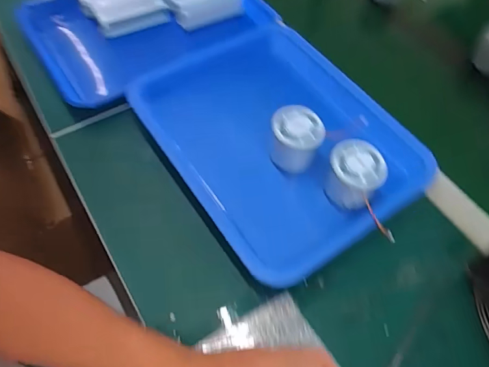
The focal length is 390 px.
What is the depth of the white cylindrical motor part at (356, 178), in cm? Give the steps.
Endpoints: (356, 138), (356, 210)
Real size ≈ 8.0 cm
Size in the image = 210 - 138 = 72 px
Depth = focal length * real size / size in the image = 390 * 8.0 / 72 = 43.3 cm
